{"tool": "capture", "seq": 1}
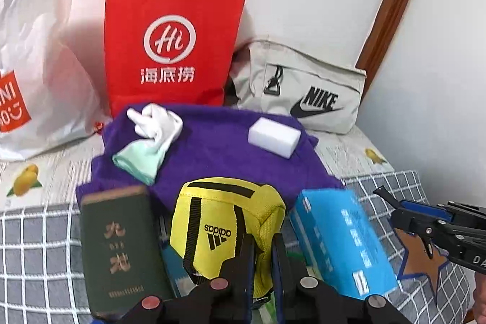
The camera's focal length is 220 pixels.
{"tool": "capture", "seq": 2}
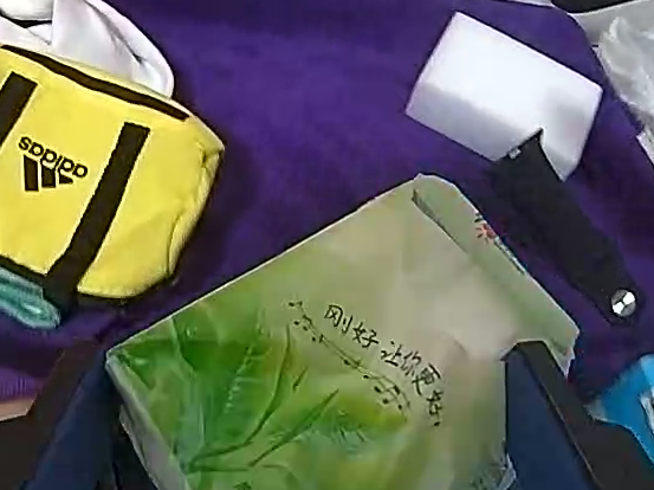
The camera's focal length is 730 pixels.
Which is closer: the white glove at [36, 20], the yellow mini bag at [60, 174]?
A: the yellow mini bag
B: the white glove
A
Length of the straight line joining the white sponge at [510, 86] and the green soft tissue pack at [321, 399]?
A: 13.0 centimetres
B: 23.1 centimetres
B
